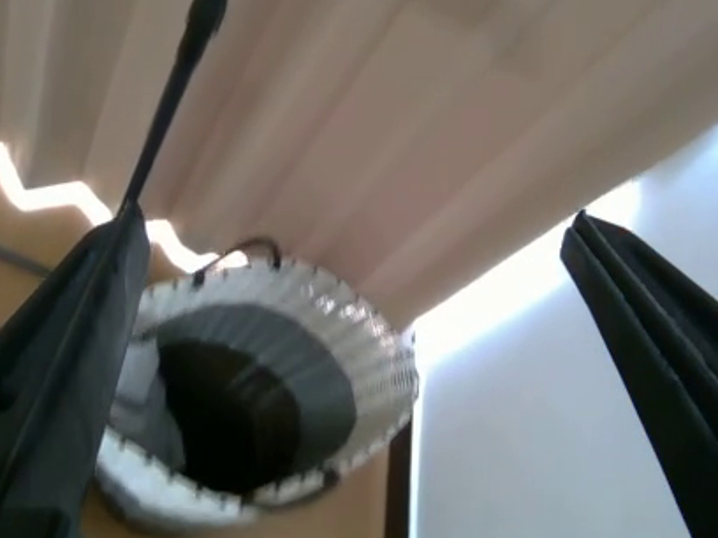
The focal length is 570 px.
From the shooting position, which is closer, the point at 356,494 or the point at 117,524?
the point at 117,524

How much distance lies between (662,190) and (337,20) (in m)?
0.598

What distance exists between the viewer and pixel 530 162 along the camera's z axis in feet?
3.431

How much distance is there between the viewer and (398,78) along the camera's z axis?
995mm

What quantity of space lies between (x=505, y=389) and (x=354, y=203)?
0.493 meters

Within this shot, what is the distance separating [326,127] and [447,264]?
403mm

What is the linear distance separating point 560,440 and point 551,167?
469 mm

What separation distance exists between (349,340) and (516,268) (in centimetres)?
40.8

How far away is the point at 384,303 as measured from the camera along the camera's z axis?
1399 millimetres

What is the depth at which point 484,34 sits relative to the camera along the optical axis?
3.033 ft

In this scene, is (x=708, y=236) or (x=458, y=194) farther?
(x=458, y=194)

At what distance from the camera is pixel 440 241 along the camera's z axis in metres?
1.230

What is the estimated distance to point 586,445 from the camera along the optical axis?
949mm

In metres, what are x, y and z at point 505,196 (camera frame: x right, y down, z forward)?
(0.275, -0.138, 1.102)

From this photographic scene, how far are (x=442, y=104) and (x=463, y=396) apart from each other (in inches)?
22.82

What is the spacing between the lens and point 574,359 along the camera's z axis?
1007 mm

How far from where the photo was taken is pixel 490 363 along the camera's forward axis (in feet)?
3.810

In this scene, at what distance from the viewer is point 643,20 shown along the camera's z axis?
87.0 cm

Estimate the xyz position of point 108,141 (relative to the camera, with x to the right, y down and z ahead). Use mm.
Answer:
(-499, -254, 1104)

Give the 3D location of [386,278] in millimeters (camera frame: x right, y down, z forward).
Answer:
(61, 22, 1341)

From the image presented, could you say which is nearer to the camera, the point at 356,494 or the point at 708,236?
the point at 708,236
